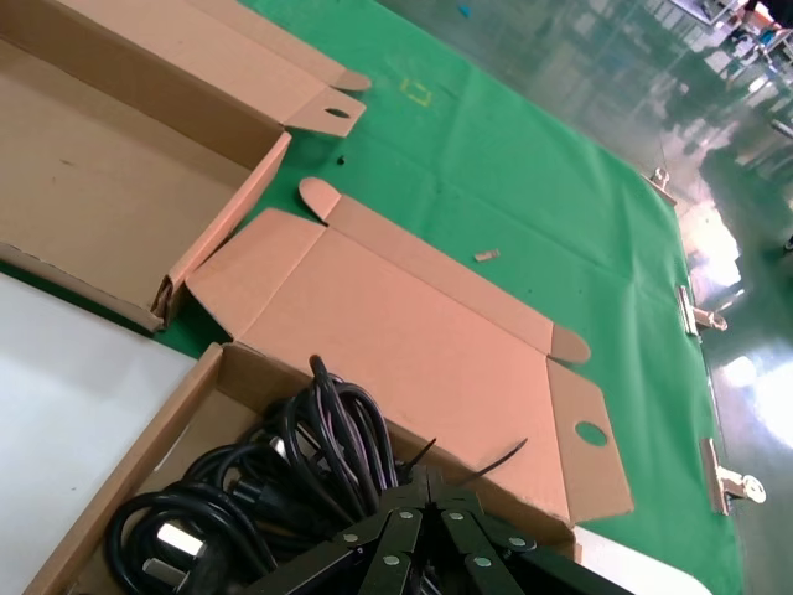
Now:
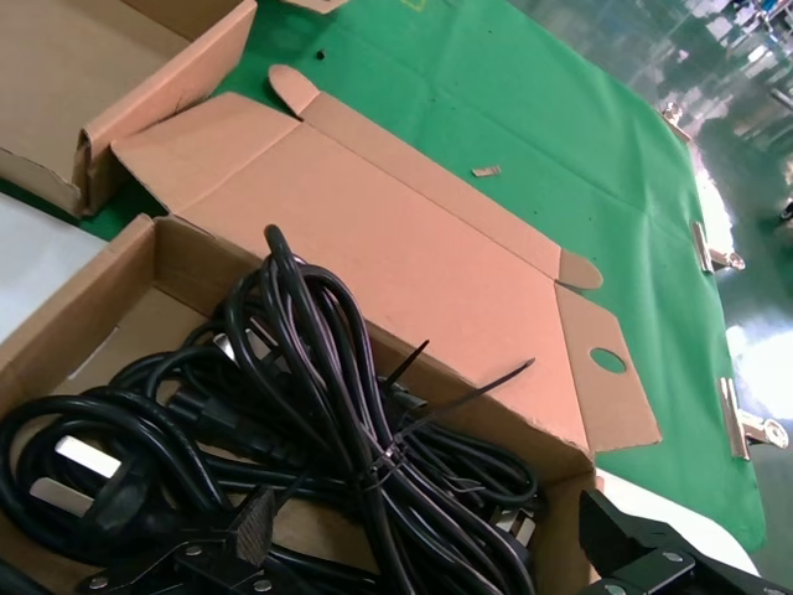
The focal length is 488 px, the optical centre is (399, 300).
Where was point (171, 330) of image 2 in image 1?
[229, 425]
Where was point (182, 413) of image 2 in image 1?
[244, 498]
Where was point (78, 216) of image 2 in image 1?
[154, 331]
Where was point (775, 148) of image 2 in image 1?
[778, 175]
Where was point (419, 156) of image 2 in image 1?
[427, 248]
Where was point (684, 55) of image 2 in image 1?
[685, 88]
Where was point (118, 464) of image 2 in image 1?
[200, 544]
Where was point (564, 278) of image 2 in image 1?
[555, 352]
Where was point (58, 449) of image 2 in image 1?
[157, 535]
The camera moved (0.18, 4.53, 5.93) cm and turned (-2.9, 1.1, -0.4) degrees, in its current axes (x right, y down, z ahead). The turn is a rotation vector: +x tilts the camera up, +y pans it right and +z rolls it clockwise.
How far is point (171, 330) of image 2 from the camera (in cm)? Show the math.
Same point in image 1: (229, 425)
Lens distortion: small
Corrected for the turn = (229, 425) rotated by (2.9, -1.1, 0.4) degrees = (220, 399)
Shift in y = 399 - 330 = 69 px
Pixels from centre = 399 - 300 = 99 px
Depth = (focal length * move down - pixels from centre * move ahead) / shift = (488 * 4.53 - 99 * 5.93) / 69 = (2210.64 - 587.07) / 69 = 1623.57 / 69 = 23.5 cm
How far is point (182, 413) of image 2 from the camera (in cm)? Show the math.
Same point in image 1: (244, 498)
Lens distortion: small
Corrected for the turn = (244, 498) rotated by (2.9, -1.1, 0.4) degrees = (235, 470)
Shift in y = 470 - 413 = 57 px
Pixels from centre = 470 - 300 = 170 px
Depth = (focal length * move down - pixels from centre * move ahead) / shift = (488 * 4.53 - 170 * 5.93) / 57 = (2210.64 - 1008.1) / 57 = 1202.54 / 57 = 21.1 cm
